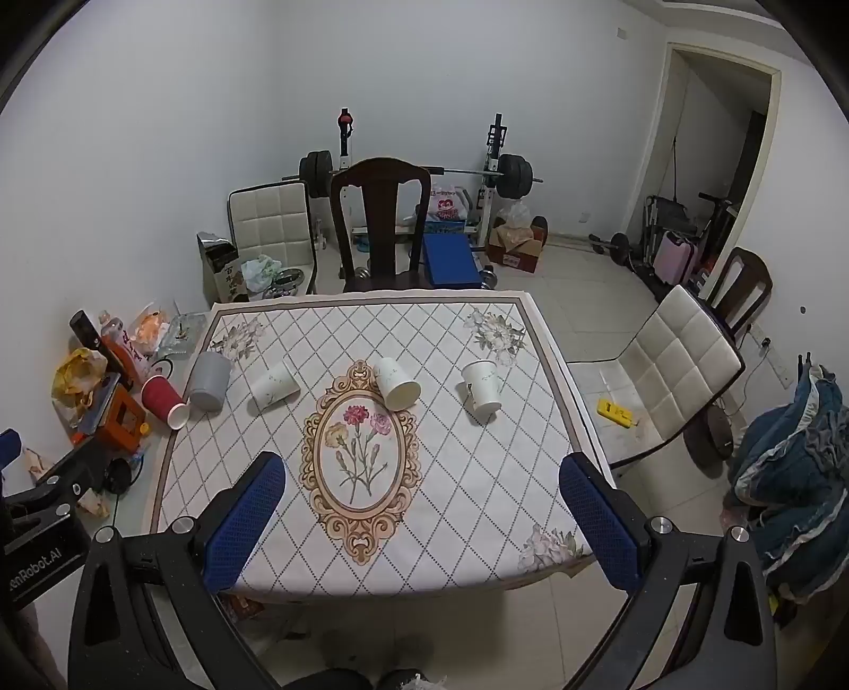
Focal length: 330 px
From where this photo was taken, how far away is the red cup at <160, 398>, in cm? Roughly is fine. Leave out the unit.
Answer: 52
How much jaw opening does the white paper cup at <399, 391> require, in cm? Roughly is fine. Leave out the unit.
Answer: 6
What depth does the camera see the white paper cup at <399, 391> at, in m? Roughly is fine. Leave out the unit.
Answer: 0.59
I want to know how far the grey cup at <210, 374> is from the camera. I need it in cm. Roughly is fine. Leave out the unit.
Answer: 57
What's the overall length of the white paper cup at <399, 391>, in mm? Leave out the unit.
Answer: 104
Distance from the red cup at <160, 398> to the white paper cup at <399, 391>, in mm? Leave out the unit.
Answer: 511
